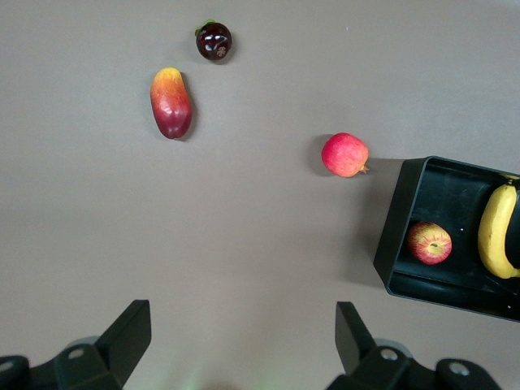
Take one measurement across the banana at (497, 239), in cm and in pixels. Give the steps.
True span ≈ 16.7 cm
Edge pixels: (496, 189), (499, 277)
Span in pixels = √((499 − 496)² + (277 − 189)²) = 88 px
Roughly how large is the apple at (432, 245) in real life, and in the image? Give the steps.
True span ≈ 7.8 cm
Edge pixels: (412, 226), (445, 258)
Span in pixels = √((445 − 412)² + (258 − 226)²) = 46 px
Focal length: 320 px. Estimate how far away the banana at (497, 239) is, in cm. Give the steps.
Distance = focal length × true span ÷ span in pixels = 320 × 16.7 ÷ 88 = 60.7 cm
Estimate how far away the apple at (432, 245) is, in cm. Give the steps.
Distance = focal length × true span ÷ span in pixels = 320 × 7.8 ÷ 46 = 54.3 cm
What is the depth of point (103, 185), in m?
0.618
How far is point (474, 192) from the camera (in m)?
0.603
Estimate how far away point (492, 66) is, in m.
0.563
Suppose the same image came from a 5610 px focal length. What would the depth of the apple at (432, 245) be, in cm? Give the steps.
Distance = focal length × true span ÷ span in pixels = 5610 × 7.8 ÷ 46 = 951.3 cm
